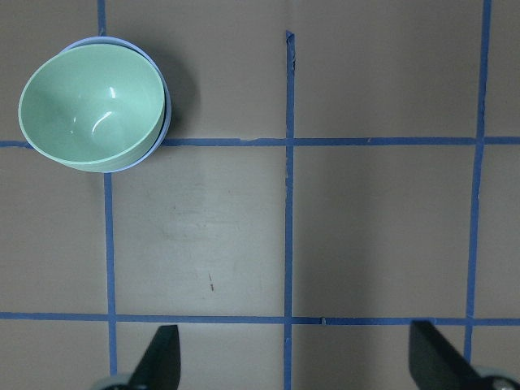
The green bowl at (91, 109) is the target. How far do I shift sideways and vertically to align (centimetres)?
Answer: You'd go 22.9 cm to the left and 13.1 cm up.
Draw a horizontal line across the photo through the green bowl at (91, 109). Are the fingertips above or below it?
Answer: The fingertips appear below the green bowl at (91, 109) in the photo.
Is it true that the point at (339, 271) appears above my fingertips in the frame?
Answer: Yes.
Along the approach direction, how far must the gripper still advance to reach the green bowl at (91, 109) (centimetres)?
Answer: About 32.7 cm, forward only.
